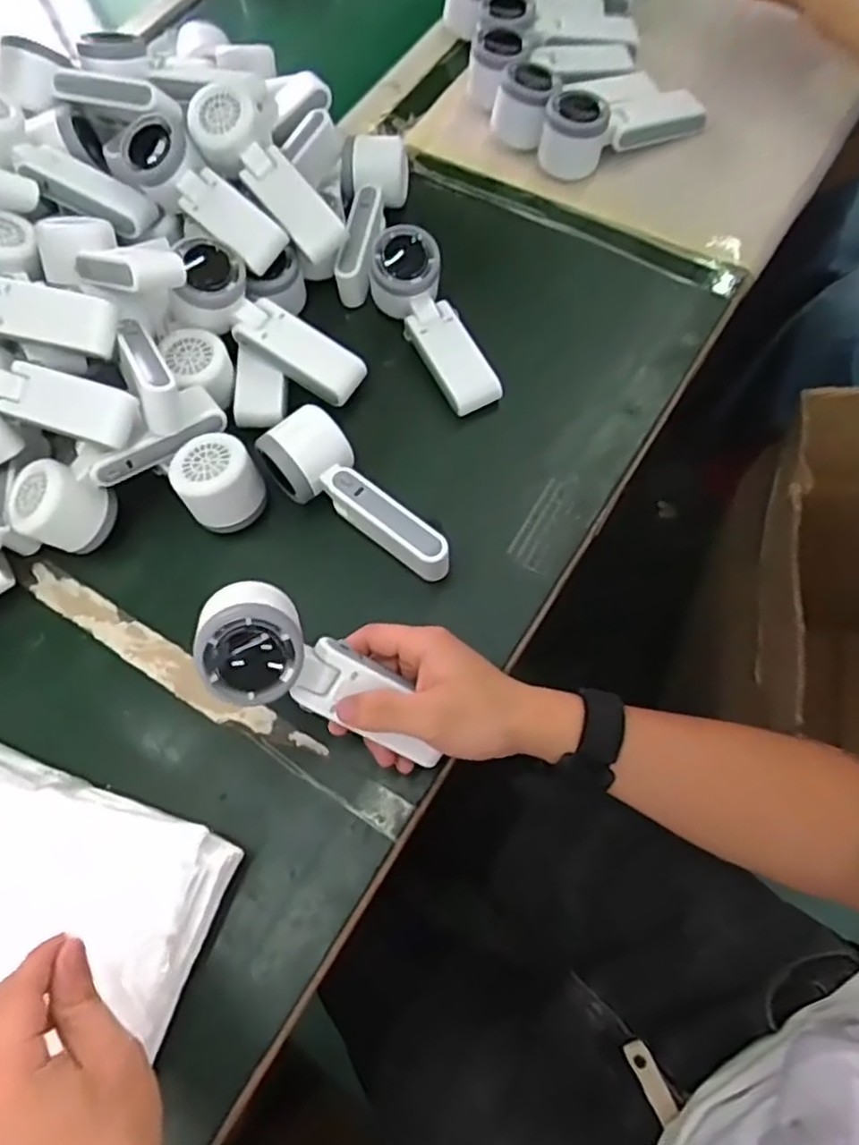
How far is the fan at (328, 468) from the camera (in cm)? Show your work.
Edges: (281, 420), (436, 582)
Real size ≈ 16.5 cm
Apparent size = √((436 - 281)² + (582 - 420)²) = 224 px
Focal length ≈ 700 px
Distance from the camera = focal length × real size / apparent size = 700 × 16.5 / 224 = 51.6 cm
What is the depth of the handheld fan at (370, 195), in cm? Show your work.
Edges: (374, 134), (359, 307)
Real size ≈ 15.4 cm
Apparent size = √((374 - 359)² + (307 - 134)²) = 174 px
Distance from the camera = focal length × real size / apparent size = 700 × 15.4 / 174 = 62.0 cm
